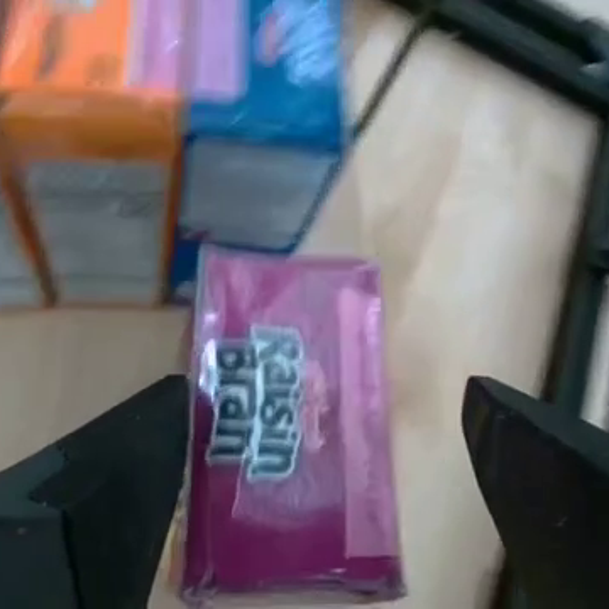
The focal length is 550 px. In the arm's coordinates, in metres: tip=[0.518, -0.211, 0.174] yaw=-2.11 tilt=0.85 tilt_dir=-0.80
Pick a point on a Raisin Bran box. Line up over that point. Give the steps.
Raisin Bran box: at (293, 538)
Where the gripper would land: (323, 403)
Gap right in the picture ≈ -0.006 m
Gap up in the picture ≈ -0.026 m
Picture right, in the arm's axes = (cos(yaw), sin(yaw)) = (cos(-2.11), sin(-2.11)) = (-0.513, -0.858)
Picture up, in the arm's axes = (-sin(yaw), cos(yaw)) = (0.858, -0.513)
Move = gap right × picture right + gap up × picture up = -0.006 × (-0.513, -0.858) + (-0.026) × (0.858, -0.513) = (-0.019, 0.018) m
Target = tip + move = (0.518, -0.211) + (-0.019, 0.018) = (0.499, -0.193) m
Distance to move = √((-0.019)² + 0.018²) = 0.026 m
Already lined up (within 0.02 m)? 0.026 ≥ 0.02, so no
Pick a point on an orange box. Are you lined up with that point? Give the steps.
Orange box: at (87, 83)
Where the gripper would land: (323, 403)
Gap right in the picture ≈ -0.057 m
Gap up in the picture ≈ 0.071 m
Picture right, in the arm's axes = (cos(yaw), sin(yaw)) = (cos(-2.11), sin(-2.11)) = (-0.513, -0.858)
Picture up, in the arm's axes = (-sin(yaw), cos(yaw)) = (0.858, -0.513)
Move = gap right × picture right + gap up × picture up = -0.057 × (-0.513, -0.858) + 0.071 × (0.858, -0.513) = (0.090, 0.012) m
Target = tip + move = (0.518, -0.211) + (0.090, 0.012) = (0.608, -0.199) m
Distance to move = √(0.090² + 0.012²) = 0.091 m
Lined up (within 0.02 m)? 0.091 ≥ 0.02, so no
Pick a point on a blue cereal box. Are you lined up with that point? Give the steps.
Blue cereal box: at (266, 136)
Where the gripper would land: (323, 403)
Gap right in the picture ≈ -0.013 m
Gap up in the picture ≈ 0.067 m
Picture right, in the arm's axes = (cos(yaw), sin(yaw)) = (cos(-2.11), sin(-2.11)) = (-0.513, -0.858)
Picture up, in the arm's axes = (-sin(yaw), cos(yaw)) = (0.858, -0.513)
Move = gap right × picture right + gap up × picture up = -0.013 × (-0.513, -0.858) + 0.067 × (0.858, -0.513) = (0.064, -0.023) m
Target = tip + move = (0.518, -0.211) + (0.064, -0.023) = (0.582, -0.234) m
Distance to move = √(0.064² + (-0.023)²) = 0.068 m
Lined up (within 0.02 m)? 0.068 ≥ 0.02, so no
